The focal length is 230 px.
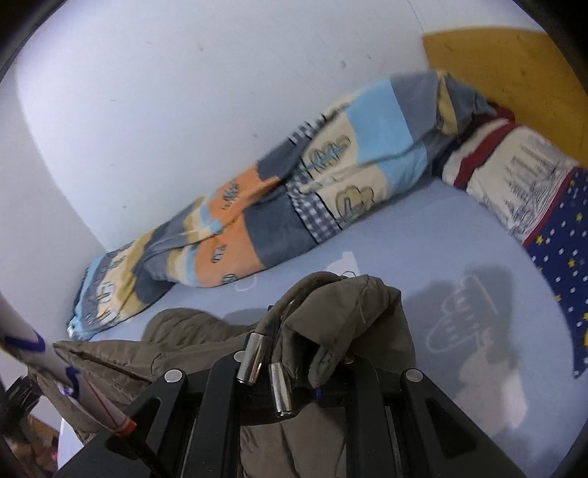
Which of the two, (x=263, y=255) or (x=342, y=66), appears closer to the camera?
(x=263, y=255)

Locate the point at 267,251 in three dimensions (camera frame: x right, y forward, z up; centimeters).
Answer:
(-4.6, 46.0, 0.6)

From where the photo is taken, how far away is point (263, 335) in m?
0.082

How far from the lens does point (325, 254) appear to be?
17.69 inches

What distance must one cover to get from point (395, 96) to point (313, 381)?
50.8cm

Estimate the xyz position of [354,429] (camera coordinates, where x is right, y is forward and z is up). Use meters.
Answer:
(0.018, 0.046, -0.048)

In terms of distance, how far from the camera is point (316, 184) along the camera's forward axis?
457 mm

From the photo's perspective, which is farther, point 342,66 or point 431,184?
point 342,66

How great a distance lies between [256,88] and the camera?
2.163 ft

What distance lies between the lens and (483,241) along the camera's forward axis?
287 mm

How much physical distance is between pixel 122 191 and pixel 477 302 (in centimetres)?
128.0

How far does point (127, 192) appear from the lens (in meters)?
0.847

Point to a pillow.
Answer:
[522,191]

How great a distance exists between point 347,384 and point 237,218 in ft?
1.611

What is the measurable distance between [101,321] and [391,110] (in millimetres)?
1089

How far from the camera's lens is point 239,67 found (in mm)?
596

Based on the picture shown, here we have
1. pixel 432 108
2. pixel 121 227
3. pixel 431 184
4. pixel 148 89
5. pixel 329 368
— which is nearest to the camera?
pixel 329 368

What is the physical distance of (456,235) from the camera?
325 mm
